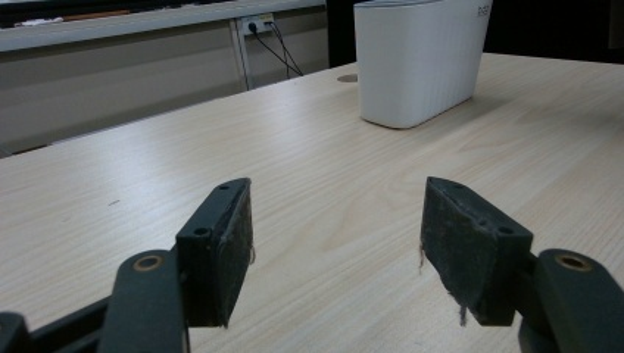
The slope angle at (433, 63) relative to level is 87 degrees.
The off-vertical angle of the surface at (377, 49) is 3 degrees.
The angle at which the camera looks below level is 31 degrees.
